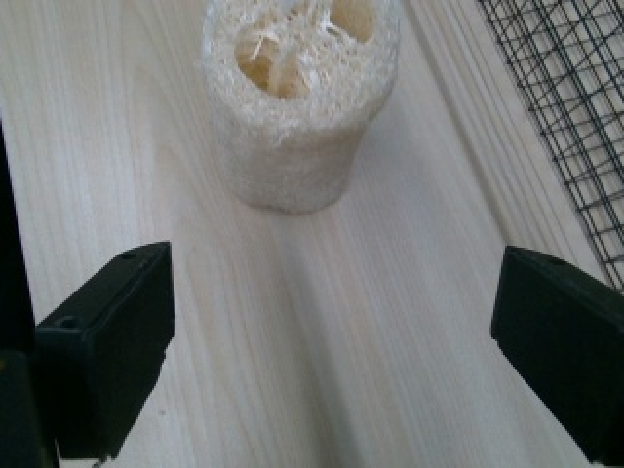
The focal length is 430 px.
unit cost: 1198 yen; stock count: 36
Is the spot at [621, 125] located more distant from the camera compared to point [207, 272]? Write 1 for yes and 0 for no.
1
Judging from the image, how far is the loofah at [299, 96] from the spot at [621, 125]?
About 17.9cm, straight-line.
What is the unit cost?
The unit cost is 1198 yen.
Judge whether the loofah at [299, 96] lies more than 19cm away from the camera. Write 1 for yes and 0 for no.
0
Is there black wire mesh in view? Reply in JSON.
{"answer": "yes"}
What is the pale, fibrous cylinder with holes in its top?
It is a loofah.
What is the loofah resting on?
A pale wooden surface.
